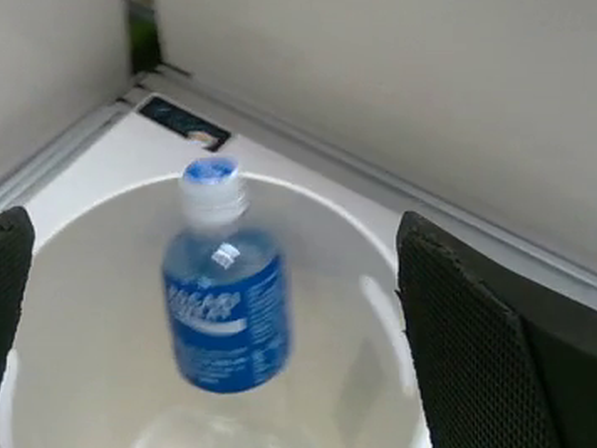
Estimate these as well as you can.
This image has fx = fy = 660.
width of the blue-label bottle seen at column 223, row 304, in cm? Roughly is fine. Roughly 6cm.
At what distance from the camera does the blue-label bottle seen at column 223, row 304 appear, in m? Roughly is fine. Roughly 0.33m.
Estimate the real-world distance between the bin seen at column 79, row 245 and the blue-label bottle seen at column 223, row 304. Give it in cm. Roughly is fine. Roughly 8cm.
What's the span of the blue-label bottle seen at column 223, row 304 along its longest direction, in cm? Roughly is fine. Roughly 13cm.
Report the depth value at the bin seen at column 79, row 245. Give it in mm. Roughly 328mm.
